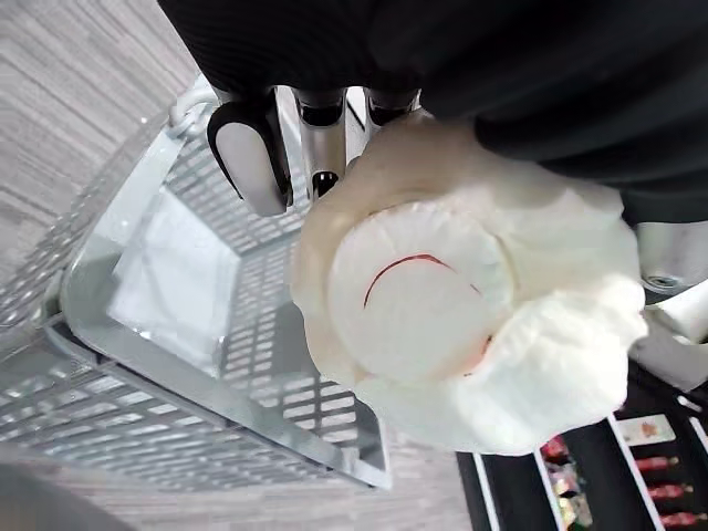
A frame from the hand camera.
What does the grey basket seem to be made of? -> Plastic
Which sits closer to the camera, the spot at (326, 279) or the spot at (555, 312), in this frame? Answer in a sentence. -> That would be the spot at (555, 312).
What distance is the point at (443, 311) from the camera at? Tell me briefly. -> Somewhere near 8.5 centimetres.
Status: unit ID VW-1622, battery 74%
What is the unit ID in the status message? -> The unit ID is VW-1622.
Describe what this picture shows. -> A robotic gripper with black and silver parts is near a pale, ruffled object with red marks on its round middle, with a grey basket beside it and shelves of items in the corner.
